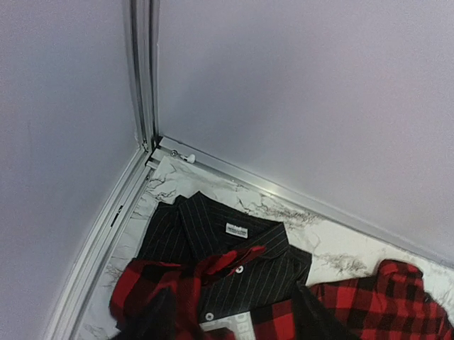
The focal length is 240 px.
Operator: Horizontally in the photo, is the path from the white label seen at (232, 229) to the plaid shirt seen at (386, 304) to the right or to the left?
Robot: right
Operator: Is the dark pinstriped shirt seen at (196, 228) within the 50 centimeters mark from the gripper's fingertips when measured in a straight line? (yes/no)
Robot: yes
